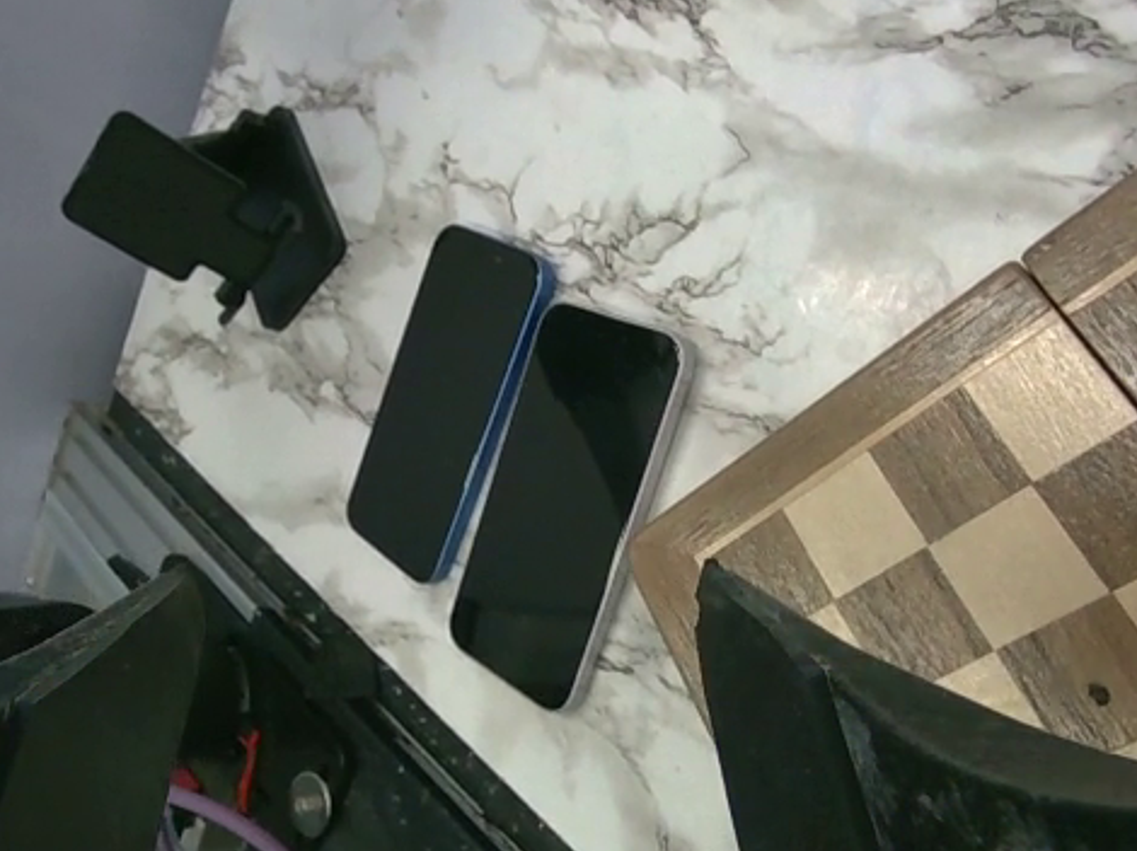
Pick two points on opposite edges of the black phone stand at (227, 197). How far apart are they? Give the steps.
True span ≈ 12.1 cm
Endpoints: (110, 119), (333, 267)
Apparent span = sqrt((333 - 110)^2 + (267 - 119)^2) = 268 px
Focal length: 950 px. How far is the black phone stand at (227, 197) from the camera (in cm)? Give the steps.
Depth = focal length * true span / apparent span = 950 * 12.1 / 268 = 42.9 cm
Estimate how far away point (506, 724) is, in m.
0.377
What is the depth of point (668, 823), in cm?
32.2
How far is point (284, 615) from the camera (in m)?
0.499
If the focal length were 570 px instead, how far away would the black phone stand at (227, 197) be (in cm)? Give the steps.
Depth = focal length * true span / apparent span = 570 * 12.1 / 268 = 25.7 cm
